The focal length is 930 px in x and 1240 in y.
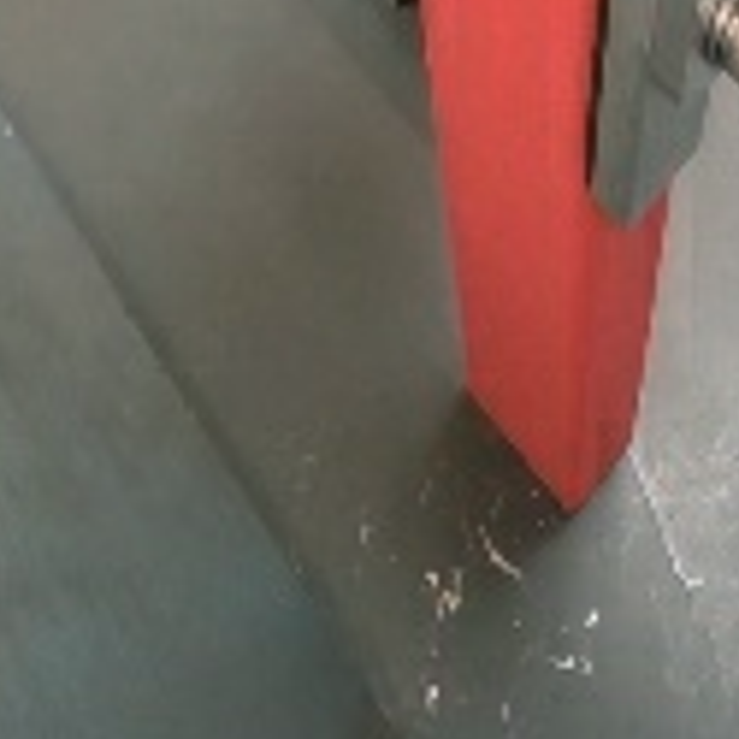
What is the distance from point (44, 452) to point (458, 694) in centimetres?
10.3

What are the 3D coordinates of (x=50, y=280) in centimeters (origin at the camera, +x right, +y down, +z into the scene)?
(-8.3, -1.8, 25.2)

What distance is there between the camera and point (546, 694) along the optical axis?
0.729ft

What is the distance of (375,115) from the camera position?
28.5 centimetres

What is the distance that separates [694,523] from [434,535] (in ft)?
0.216

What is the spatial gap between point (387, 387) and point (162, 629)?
8.0 centimetres

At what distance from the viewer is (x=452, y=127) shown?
16.2 cm

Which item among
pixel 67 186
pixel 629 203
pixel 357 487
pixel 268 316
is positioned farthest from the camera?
pixel 67 186

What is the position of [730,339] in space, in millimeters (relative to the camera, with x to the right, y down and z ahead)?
(99, -6, 244)

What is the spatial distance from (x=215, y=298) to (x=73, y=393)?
5.2 cm

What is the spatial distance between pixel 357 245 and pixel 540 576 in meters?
0.089

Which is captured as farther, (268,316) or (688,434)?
(268,316)

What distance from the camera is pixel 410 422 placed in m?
0.250

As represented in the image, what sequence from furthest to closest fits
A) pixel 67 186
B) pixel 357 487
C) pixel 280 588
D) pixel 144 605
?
pixel 67 186 > pixel 357 487 > pixel 280 588 > pixel 144 605

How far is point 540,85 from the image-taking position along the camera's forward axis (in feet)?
0.432

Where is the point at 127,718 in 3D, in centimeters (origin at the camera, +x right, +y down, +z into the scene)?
(-4.4, 4.8, 18.5)

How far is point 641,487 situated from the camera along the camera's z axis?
23.5cm

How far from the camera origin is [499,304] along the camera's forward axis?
0.631ft

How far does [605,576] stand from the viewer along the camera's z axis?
0.751ft

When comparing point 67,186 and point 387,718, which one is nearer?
point 387,718

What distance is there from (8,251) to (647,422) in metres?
0.171

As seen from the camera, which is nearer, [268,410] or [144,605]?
[144,605]

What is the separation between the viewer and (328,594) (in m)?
0.238
